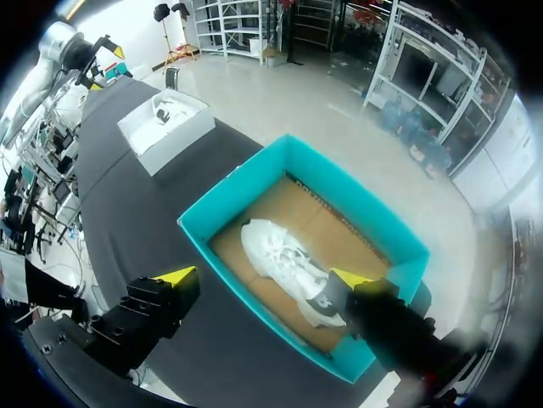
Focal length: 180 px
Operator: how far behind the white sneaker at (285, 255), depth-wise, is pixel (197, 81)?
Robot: Approx. 206.2 cm.
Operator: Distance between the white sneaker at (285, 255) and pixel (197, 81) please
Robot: Approx. 327.6 cm.
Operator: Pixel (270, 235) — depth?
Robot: Approx. 33.8 cm.
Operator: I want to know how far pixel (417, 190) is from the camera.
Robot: Approx. 138.4 cm.
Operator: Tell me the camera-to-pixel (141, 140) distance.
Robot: Approx. 59.3 cm.
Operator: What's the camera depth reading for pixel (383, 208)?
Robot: Approx. 28.6 cm.
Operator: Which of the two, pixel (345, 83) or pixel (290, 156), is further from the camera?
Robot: Pixel (345, 83).
